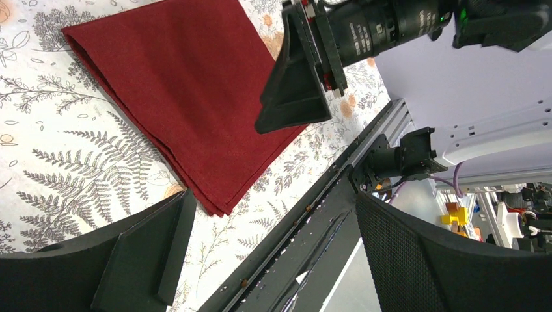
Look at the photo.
With 0.2m more along my pointing direction, would I still be short of the cloth at (175, 55)?
=> Yes
